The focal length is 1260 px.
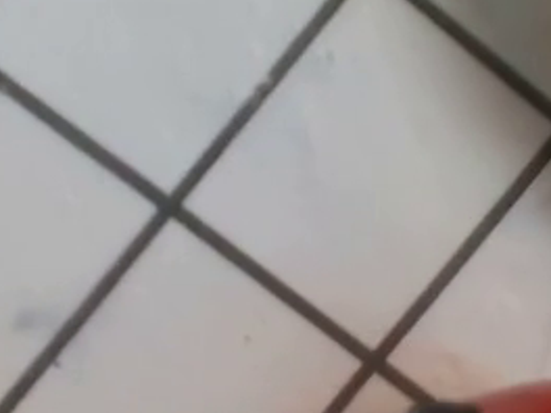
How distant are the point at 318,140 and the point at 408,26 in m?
0.022

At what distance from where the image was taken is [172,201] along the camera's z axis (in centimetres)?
18.9

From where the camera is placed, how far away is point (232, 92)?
0.187m

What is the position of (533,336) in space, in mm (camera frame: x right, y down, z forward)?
(40, 20, 191)

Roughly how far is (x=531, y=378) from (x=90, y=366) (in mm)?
67

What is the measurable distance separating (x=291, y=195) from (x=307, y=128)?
10mm

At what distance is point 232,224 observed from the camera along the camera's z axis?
19.0cm

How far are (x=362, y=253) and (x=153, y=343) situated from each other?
0.113 ft

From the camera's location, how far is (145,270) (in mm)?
191

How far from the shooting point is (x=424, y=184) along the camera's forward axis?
7.41 inches

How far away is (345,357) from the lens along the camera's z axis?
0.192 meters

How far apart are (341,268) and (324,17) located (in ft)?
0.123

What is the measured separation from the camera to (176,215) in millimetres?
190

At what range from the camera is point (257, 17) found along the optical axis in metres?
0.185

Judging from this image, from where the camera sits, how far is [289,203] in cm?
18.9

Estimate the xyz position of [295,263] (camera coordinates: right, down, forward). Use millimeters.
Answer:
(3, 9, 190)

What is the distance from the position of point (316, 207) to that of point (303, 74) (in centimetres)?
2.0

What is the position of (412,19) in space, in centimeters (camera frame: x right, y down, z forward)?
(2.0, -2.8, 18.5)
